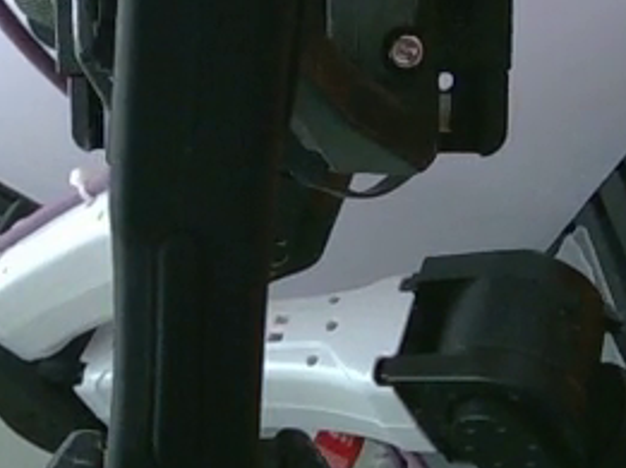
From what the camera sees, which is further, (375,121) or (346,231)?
(346,231)

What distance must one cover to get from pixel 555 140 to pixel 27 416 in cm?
42.0

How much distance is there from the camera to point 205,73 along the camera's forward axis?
0.211 feet

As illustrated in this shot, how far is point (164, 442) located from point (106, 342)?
0.43 meters

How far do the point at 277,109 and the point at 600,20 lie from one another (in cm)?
64.2

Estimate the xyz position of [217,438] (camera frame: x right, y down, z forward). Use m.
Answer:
(-0.008, 0.016, 0.074)

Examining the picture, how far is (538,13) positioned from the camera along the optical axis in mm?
663

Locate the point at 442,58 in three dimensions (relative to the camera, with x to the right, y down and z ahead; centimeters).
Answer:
(2.8, -3.9, 21.3)

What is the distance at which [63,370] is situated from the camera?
0.50 meters

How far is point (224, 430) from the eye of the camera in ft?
0.24

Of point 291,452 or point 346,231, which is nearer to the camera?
point 291,452

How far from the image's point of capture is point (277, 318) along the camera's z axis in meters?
0.46

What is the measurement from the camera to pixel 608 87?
684 mm

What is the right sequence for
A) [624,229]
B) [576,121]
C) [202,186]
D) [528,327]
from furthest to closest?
[576,121], [624,229], [528,327], [202,186]

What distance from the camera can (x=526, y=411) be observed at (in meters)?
0.38

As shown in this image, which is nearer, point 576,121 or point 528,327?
point 528,327

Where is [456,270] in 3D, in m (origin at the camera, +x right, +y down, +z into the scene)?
(0.060, 0.015, 0.419)

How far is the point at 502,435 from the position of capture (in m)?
0.39

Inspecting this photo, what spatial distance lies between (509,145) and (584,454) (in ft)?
1.17

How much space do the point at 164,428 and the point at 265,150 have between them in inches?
0.91

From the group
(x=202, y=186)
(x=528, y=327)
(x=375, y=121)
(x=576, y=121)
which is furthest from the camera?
(x=576, y=121)

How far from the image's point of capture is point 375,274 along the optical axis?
777 millimetres

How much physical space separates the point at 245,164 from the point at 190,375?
0.02 m
